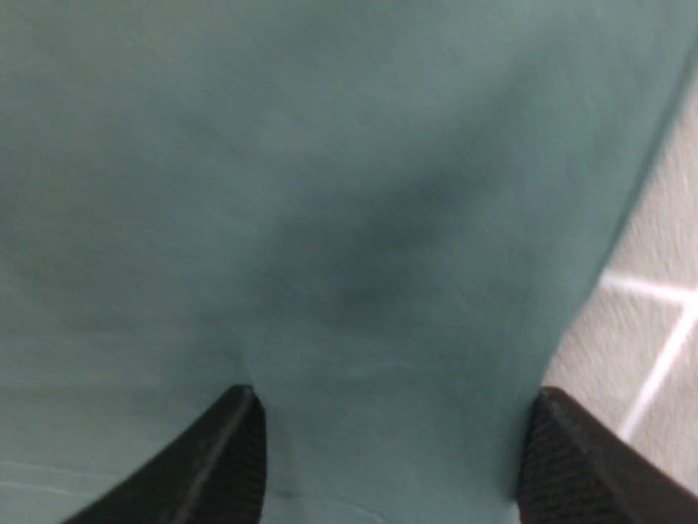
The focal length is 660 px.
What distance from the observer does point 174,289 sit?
11.4 centimetres

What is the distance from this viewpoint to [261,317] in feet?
0.375

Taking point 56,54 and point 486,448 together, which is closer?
point 56,54

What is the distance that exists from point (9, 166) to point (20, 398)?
0.046 m

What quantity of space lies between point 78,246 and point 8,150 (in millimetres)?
18

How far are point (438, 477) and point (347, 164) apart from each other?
0.215 ft

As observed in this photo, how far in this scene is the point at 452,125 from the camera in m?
0.098

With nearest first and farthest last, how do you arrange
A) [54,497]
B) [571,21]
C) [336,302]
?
1. [571,21]
2. [336,302]
3. [54,497]

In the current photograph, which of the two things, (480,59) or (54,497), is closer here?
(480,59)

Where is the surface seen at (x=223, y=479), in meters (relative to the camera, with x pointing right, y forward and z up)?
(-0.017, 0.092, -0.030)

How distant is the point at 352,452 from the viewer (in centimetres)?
12.6

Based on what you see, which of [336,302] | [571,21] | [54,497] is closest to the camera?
[571,21]

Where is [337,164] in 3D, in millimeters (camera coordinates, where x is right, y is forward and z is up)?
(-2, 102, 15)

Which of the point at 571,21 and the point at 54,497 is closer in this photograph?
the point at 571,21

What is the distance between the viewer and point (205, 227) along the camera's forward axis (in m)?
0.108

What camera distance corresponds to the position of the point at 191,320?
0.380 ft

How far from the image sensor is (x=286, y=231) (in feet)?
0.352

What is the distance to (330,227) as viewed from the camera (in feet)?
0.349

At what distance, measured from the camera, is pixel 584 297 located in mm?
110

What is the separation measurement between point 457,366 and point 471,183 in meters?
0.034

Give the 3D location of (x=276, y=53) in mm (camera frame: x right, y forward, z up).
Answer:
(-10, 95, 30)

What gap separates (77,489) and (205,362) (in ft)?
0.135
